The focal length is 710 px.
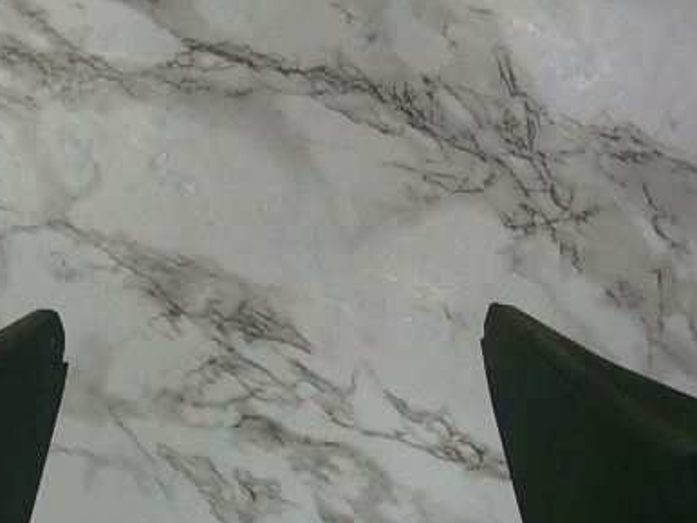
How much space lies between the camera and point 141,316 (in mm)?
335

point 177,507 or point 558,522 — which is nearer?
point 558,522

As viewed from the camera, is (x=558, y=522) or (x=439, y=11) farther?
(x=439, y=11)

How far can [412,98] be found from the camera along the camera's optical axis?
0.941ft

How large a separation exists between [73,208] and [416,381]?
177 mm

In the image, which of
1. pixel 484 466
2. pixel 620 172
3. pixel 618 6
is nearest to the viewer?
pixel 618 6

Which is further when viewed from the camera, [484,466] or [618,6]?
[484,466]

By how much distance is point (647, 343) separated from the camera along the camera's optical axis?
31.2 cm

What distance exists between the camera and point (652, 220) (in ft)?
0.965

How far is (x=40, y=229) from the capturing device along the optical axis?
12.83 inches

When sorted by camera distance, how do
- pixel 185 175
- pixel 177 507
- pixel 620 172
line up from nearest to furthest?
pixel 620 172, pixel 185 175, pixel 177 507

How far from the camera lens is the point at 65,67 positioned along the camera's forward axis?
11.71 inches

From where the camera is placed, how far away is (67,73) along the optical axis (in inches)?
11.74

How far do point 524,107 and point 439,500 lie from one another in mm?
191

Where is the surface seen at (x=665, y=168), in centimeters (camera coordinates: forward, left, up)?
(28.6, -12.5, 3.7)

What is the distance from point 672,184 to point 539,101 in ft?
0.206

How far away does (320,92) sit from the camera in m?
0.290

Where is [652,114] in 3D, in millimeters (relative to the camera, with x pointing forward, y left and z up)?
(280, -118, 57)

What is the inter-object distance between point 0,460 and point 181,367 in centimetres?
23.1

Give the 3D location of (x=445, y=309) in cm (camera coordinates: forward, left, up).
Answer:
(31.7, -4.2, -2.1)

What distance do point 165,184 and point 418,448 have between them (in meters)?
0.171

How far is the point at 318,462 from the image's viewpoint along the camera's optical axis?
352mm

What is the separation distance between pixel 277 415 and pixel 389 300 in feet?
0.271
